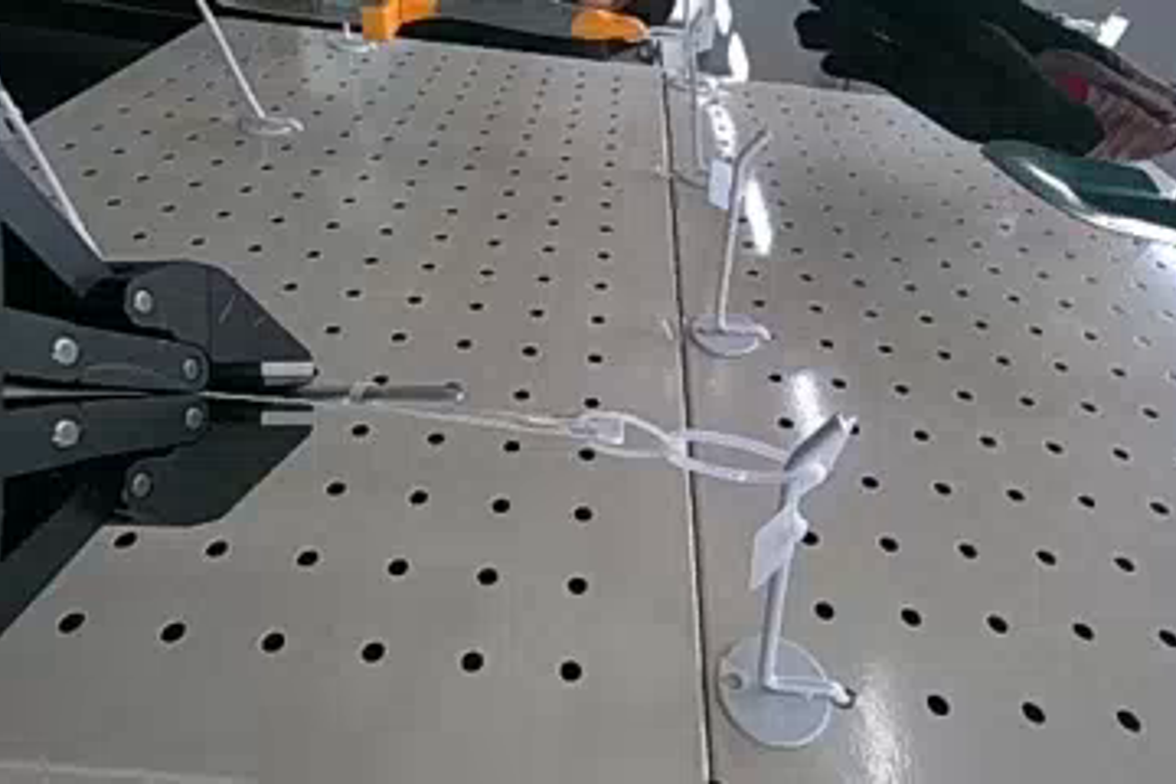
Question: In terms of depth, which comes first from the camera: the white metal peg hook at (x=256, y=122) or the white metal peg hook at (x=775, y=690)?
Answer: The white metal peg hook at (x=775, y=690).

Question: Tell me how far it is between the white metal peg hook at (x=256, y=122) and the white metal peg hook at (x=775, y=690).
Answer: 0.460 metres.

